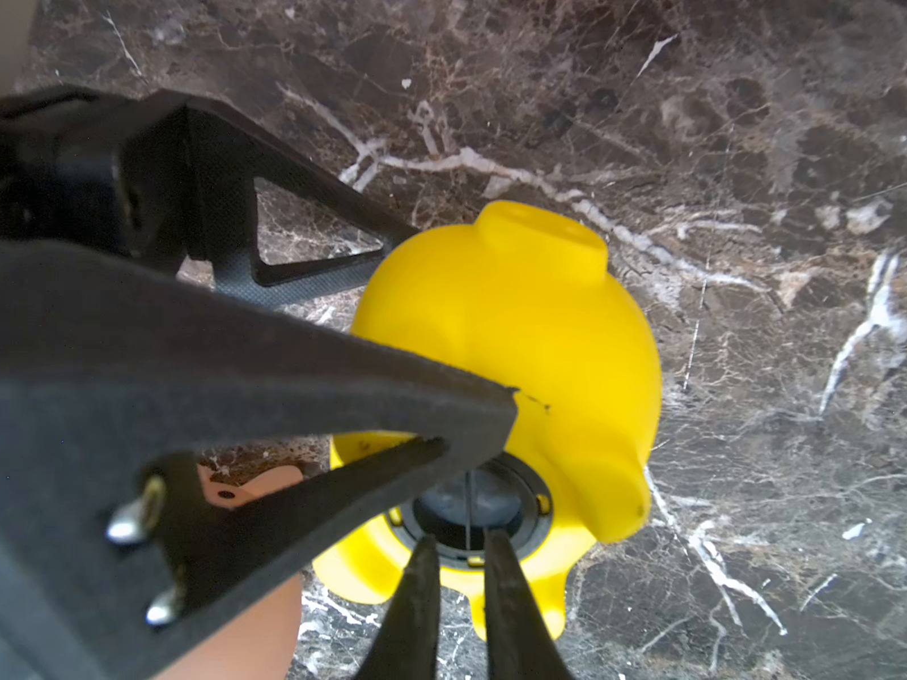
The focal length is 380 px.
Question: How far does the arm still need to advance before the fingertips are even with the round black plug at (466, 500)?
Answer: about 12 mm

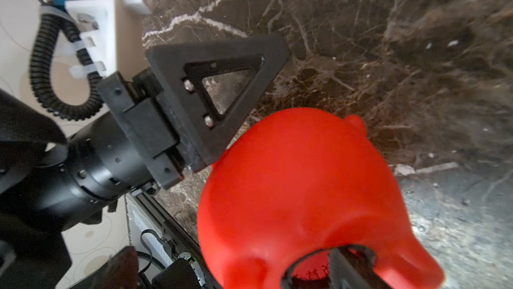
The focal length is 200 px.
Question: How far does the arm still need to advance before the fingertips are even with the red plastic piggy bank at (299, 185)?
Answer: about 11 mm

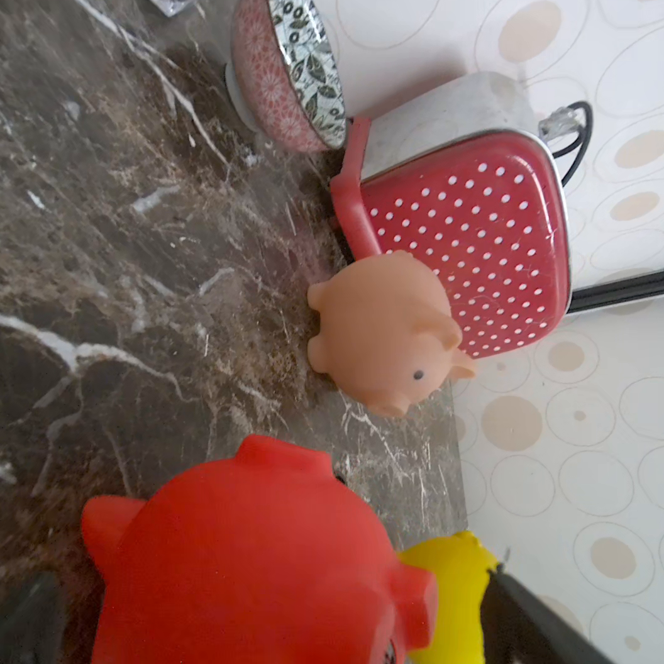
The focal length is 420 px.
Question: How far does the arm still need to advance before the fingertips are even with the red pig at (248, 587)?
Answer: about 8 mm

